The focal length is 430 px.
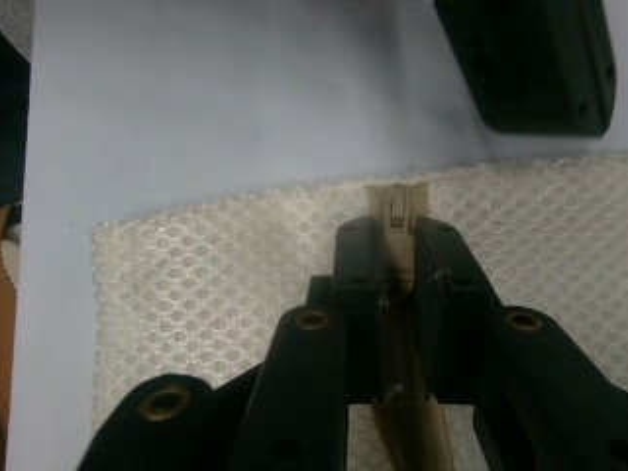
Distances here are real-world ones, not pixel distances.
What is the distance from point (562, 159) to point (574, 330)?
0.152 ft

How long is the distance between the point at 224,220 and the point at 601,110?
0.306 ft

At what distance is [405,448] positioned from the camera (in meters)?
0.083

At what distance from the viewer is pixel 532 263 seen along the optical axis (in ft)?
0.356

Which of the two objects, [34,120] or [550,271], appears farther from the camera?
[34,120]

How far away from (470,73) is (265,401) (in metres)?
0.073

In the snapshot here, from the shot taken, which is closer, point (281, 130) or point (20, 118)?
point (281, 130)

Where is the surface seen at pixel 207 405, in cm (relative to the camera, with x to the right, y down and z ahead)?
(-1.4, 2.2, 5.7)

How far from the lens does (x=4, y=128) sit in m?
0.303

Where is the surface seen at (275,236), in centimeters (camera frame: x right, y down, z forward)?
(-1.0, 0.0, 11.7)

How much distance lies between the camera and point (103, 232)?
0.126 metres

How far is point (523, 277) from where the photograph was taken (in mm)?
108

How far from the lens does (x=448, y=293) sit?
6.7cm

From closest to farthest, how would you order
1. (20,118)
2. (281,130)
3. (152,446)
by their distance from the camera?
(152,446) < (281,130) < (20,118)

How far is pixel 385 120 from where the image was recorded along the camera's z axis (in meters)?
0.123

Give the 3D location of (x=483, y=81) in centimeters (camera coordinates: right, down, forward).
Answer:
(3.4, -3.1, 8.2)

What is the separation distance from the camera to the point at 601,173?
10.9cm

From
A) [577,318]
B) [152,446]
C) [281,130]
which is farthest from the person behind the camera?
[281,130]

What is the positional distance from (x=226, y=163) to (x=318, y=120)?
3.0cm

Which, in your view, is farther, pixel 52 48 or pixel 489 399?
pixel 52 48

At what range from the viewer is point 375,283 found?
71 mm

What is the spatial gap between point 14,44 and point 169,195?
0.288 meters
